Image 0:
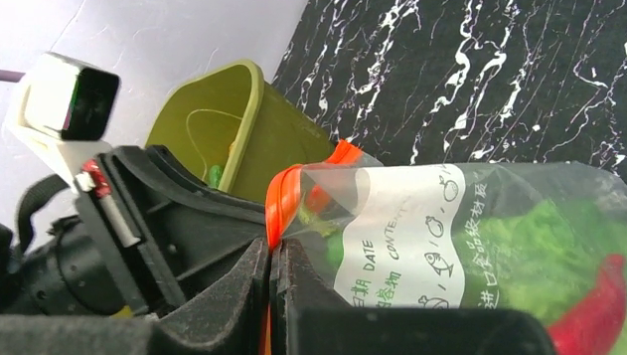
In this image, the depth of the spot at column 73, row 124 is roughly 22.2cm.
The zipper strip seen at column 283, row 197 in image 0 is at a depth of 13.6cm.
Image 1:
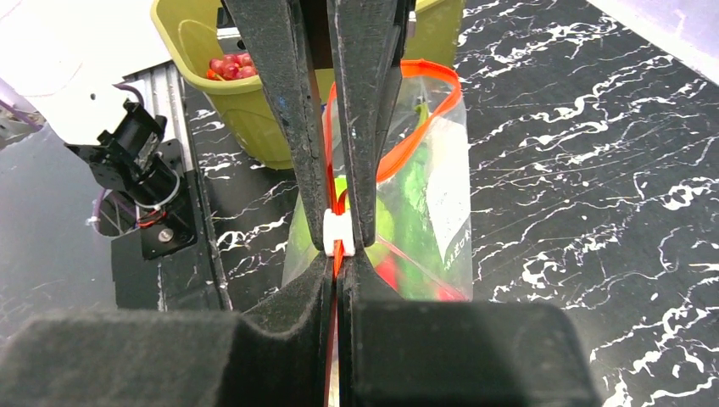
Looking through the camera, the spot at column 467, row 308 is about 3.4cm away.
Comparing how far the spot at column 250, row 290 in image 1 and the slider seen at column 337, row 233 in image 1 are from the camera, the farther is the spot at column 250, row 290 in image 1.
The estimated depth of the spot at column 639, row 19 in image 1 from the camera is 57.4cm.
